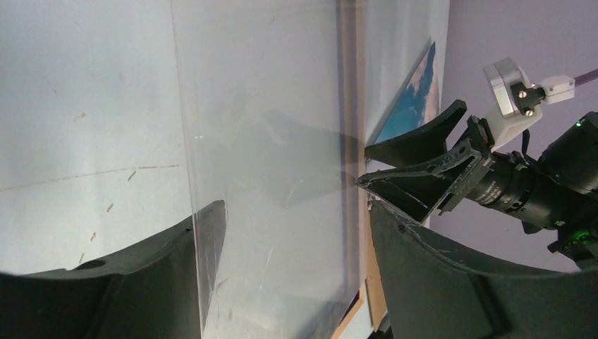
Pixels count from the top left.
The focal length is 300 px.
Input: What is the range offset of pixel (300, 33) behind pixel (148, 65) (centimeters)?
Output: Roughly 11 cm.
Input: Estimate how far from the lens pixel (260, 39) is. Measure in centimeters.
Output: It's about 23 cm away.
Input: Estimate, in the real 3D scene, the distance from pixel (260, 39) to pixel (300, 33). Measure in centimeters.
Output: ~5 cm
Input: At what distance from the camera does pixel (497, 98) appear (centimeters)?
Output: Looks like 26 cm.
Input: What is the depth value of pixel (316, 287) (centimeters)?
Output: 34 cm.
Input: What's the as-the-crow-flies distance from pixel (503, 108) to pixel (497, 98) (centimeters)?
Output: I get 1 cm.
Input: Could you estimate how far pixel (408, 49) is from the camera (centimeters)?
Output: About 52 cm.
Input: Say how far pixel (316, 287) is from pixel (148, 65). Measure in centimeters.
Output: ~28 cm
